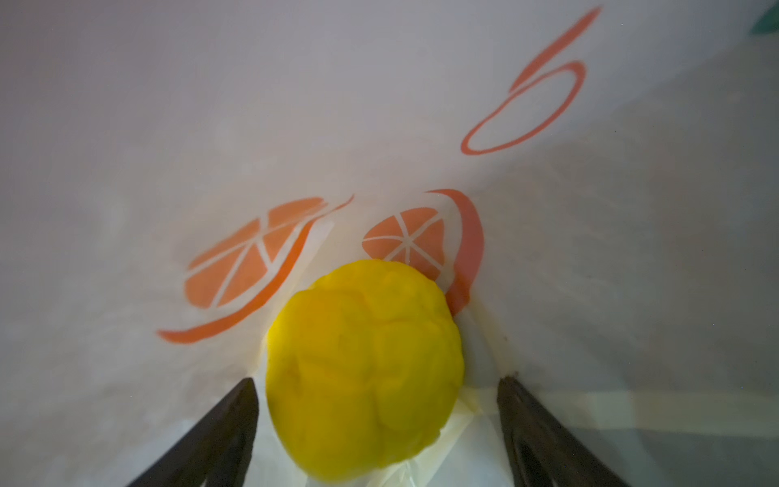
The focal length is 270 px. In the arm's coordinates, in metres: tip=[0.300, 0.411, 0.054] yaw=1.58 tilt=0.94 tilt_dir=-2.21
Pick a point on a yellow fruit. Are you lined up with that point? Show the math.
Yellow fruit: pixel (366, 337)
Where the gripper would land, going straight down: (377, 392)
Gap right in the picture ≈ 0.004 m
Gap up in the picture ≈ 0.021 m
Picture right, in the arm's axes = (cos(yaw), sin(yaw)) = (cos(1.58), sin(1.58)) = (-0.009, 1.000)
Picture up, in the arm's axes = (-sin(yaw), cos(yaw)) = (-1.000, -0.009)
Move = gap right × picture right + gap up × picture up = 0.004 × (-0.009, 1.000) + 0.021 × (-1.000, -0.009) = (-0.021, 0.004) m
Goal = tip + move = (0.300, 0.411) + (-0.021, 0.004) = (0.279, 0.415) m
Length of the move = √((-0.021)² + 0.004²) = 0.021 m
Lined up (within 0.02 m)? 0.021 ≥ 0.02, so no
